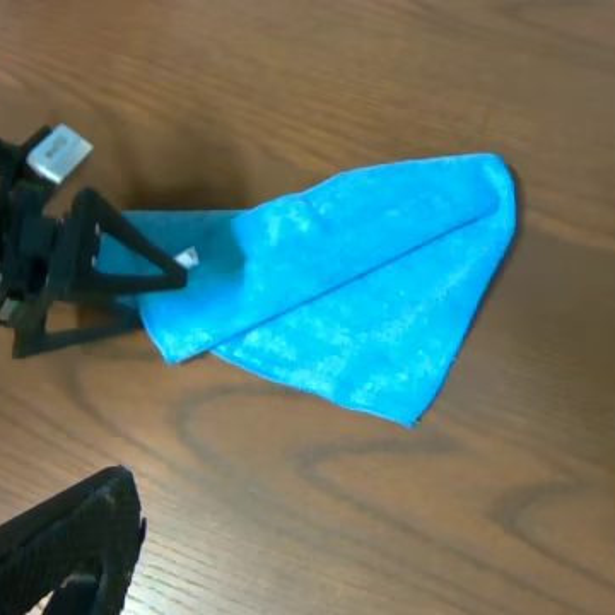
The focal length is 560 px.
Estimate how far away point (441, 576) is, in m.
0.34
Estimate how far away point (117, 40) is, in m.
0.54
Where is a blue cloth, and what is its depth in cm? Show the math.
Location: (328, 298)
Endpoints: (145, 328), (487, 282)
Apparent span = √((487 − 145)² + (328 − 282)²) = 345 px
Physical span ≈ 25.1 cm
Distance from the camera = focal length × physical span / apparent span = 560 × 25.1 / 345 = 40.7 cm
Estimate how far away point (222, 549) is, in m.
0.35
